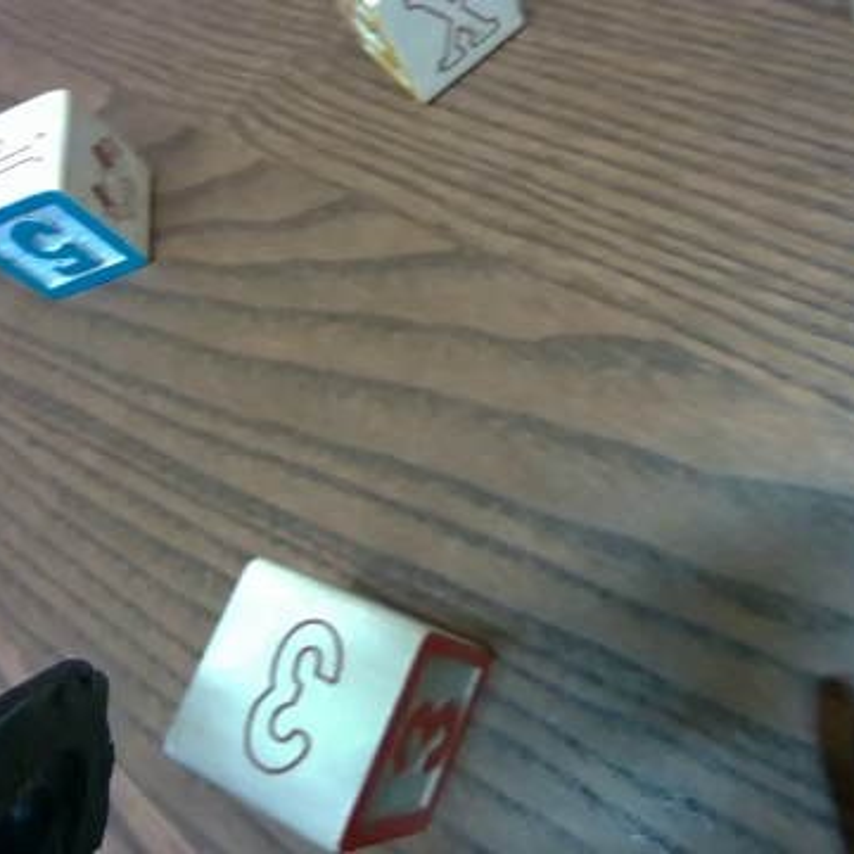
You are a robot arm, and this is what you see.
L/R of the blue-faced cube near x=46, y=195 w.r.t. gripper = left
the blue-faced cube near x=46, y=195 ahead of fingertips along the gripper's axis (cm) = 9.4
